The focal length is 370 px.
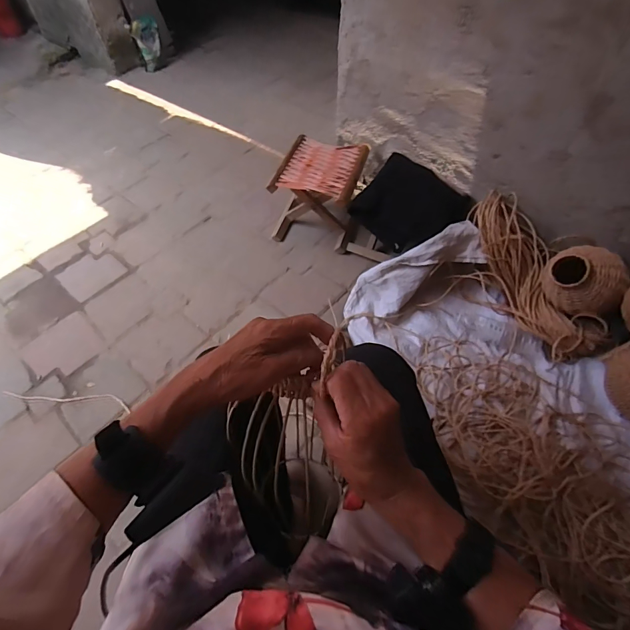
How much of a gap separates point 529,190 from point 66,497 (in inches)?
49.62

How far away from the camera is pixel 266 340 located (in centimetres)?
32.5

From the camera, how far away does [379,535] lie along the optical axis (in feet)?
1.310

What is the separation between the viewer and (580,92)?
883 millimetres

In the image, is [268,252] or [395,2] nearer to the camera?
[395,2]

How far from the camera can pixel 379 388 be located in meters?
0.354

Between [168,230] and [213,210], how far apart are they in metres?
0.201

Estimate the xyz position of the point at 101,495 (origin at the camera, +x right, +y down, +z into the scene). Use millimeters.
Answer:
(-152, 127, 265)

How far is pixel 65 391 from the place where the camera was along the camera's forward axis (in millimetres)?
1000

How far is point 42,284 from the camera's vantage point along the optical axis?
1.213 metres

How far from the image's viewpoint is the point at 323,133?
1.653m

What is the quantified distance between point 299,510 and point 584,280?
86.9 cm

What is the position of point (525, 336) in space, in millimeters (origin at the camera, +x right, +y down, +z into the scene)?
(587, 55, 1086)

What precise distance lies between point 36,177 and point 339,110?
4.526 feet

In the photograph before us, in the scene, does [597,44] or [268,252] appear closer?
[597,44]

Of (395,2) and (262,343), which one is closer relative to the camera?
(262,343)

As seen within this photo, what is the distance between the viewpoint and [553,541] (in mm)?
776

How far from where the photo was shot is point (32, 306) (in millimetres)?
1159

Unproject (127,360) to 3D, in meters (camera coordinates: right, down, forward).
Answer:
(-0.547, 0.128, 1.062)

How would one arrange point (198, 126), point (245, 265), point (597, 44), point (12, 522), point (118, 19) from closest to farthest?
1. point (12, 522)
2. point (597, 44)
3. point (245, 265)
4. point (198, 126)
5. point (118, 19)

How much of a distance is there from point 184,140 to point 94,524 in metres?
1.881

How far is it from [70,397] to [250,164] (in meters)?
1.160

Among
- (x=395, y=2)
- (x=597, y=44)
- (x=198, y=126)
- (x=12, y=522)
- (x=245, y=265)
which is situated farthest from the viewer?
(x=198, y=126)
